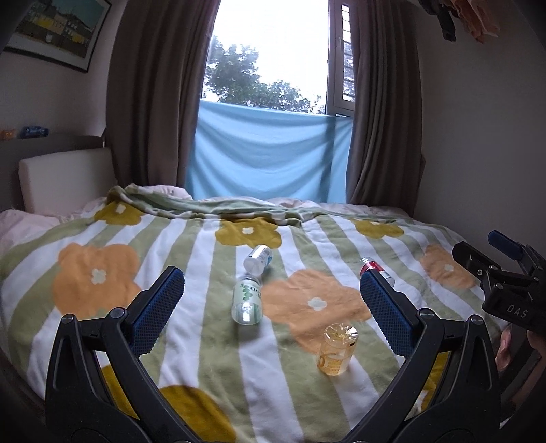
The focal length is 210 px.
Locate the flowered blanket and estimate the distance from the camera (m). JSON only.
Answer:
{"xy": [191, 344], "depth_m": 0.314}

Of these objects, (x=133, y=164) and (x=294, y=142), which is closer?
(x=133, y=164)

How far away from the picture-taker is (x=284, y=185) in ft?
4.52

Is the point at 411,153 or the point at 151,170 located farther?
the point at 411,153

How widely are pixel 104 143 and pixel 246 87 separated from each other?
0.96 m

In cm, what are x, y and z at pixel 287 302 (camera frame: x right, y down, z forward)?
(3.9, 21.7, 47.5)

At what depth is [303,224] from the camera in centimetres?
93.1

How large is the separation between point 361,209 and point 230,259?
917 millimetres

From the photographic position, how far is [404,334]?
0.06 meters

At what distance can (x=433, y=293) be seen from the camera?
0.47 metres

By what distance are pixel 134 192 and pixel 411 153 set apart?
1.64m

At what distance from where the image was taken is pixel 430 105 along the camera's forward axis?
0.93 metres

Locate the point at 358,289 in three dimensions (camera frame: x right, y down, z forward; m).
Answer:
(0.242, 0.214, 0.523)

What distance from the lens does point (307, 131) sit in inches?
51.12

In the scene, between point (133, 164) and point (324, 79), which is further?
point (324, 79)

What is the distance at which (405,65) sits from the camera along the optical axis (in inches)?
35.75

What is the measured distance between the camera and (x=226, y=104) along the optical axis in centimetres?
115.6

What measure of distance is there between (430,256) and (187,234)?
95.4cm

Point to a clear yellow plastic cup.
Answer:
[337,349]
